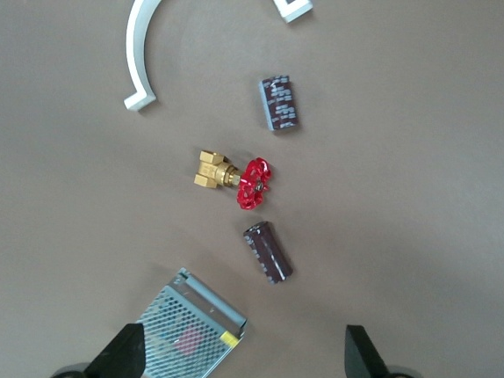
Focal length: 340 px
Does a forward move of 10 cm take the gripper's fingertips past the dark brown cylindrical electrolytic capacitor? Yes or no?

No.

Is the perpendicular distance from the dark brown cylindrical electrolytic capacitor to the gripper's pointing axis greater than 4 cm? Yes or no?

No.

